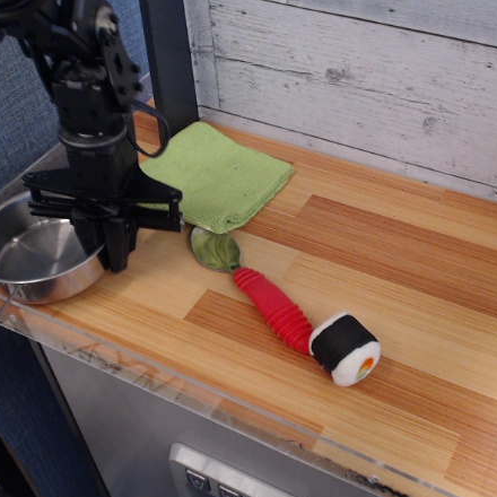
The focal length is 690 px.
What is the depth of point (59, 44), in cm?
34.1
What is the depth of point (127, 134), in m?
0.436
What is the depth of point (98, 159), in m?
0.413
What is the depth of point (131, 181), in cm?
44.6
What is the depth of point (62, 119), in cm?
39.6
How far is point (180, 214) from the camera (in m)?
0.453
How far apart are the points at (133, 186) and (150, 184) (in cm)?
1.1
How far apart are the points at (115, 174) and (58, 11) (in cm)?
12.1
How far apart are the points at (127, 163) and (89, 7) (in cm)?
12.1
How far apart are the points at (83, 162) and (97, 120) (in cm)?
3.4
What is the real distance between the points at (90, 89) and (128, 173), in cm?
7.8
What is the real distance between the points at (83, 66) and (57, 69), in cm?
1.7
